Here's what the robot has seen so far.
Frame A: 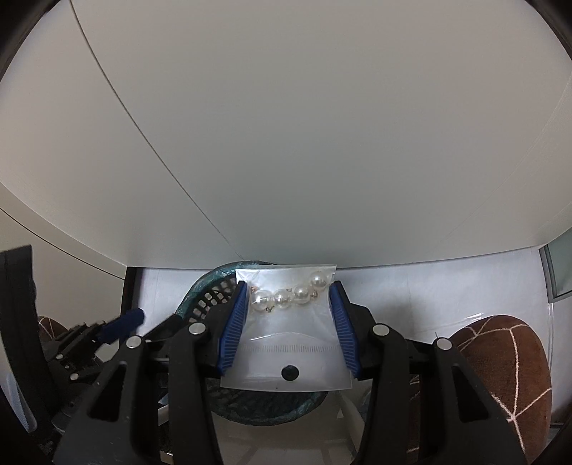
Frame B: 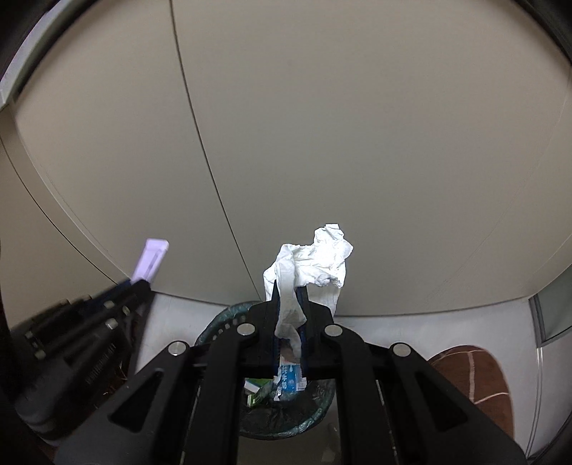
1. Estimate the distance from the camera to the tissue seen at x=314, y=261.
4.9 in
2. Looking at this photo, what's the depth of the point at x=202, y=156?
7.6 in
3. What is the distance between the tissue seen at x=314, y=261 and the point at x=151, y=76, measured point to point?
7.8 in
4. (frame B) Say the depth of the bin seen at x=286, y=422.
12.5 in
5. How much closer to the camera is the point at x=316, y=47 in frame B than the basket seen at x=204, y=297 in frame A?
10.4 in
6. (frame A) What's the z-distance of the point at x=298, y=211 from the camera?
10.1 in
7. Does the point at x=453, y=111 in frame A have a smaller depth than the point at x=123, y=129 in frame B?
yes
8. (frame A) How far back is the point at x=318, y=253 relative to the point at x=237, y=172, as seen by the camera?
7.9 in
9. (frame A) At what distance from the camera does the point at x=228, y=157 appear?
6.9 in
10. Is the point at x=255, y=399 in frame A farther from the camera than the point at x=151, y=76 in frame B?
yes
